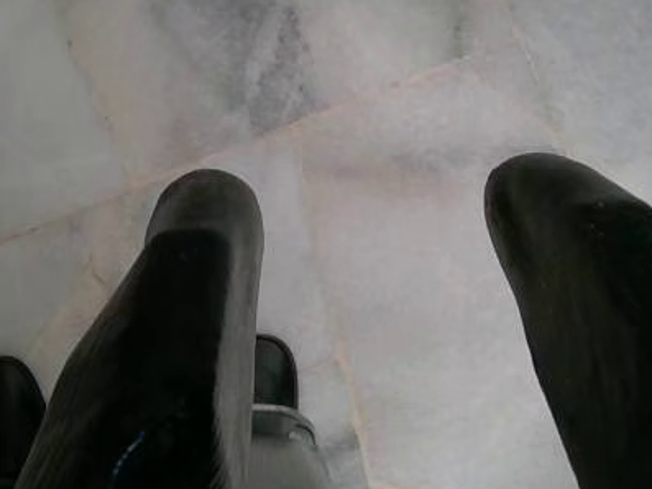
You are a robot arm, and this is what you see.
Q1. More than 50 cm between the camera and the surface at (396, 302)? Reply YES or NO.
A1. YES

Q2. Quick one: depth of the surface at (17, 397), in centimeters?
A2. 62.3

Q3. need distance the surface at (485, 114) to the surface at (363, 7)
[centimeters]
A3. 16.4

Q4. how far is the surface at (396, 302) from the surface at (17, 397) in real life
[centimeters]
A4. 36.9

